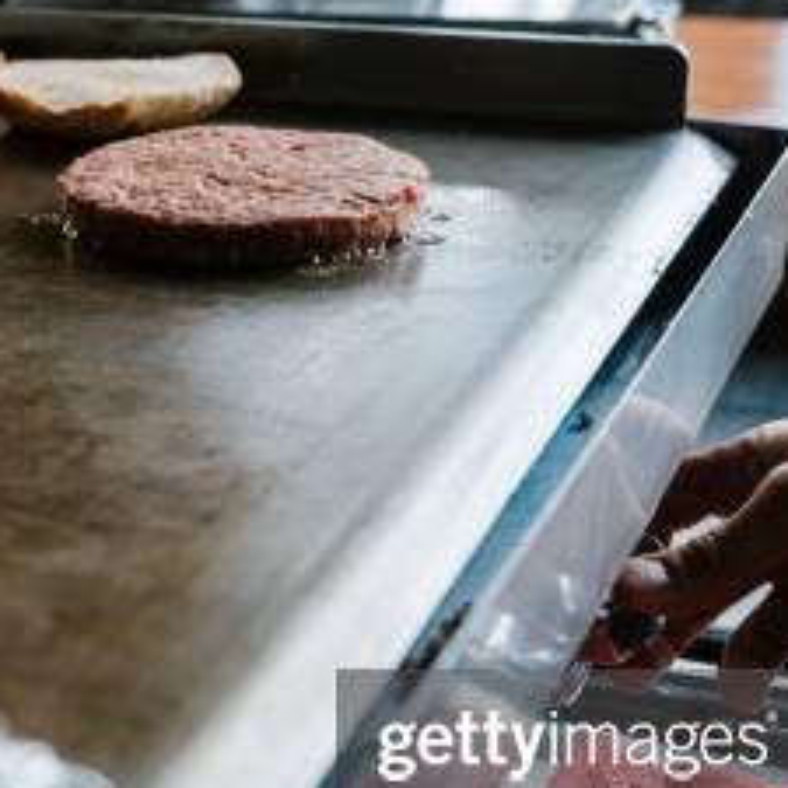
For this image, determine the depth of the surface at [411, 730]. 69.2 centimetres.
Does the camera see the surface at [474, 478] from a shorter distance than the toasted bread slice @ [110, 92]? Yes.
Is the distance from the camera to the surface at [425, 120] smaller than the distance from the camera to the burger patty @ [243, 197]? No.
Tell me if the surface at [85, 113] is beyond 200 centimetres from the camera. No.
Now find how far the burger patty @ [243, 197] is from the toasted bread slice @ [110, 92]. 12.9 centimetres.
